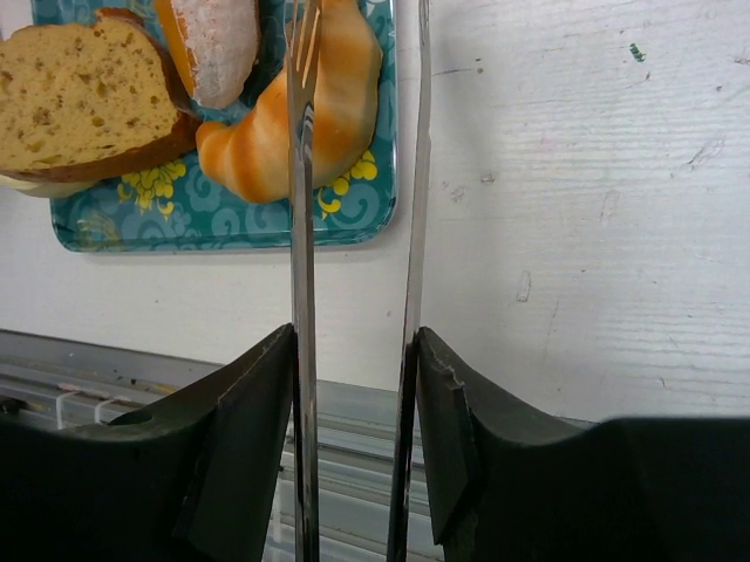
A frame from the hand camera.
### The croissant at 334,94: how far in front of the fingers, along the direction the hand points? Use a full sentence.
Only counting the approach direction, the croissant at 334,94 is forward of the fingertip plane by 4.2 inches.

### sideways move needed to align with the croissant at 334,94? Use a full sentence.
The left/right gap between the gripper fingers and the croissant at 334,94 measures 0.5 inches to the left.

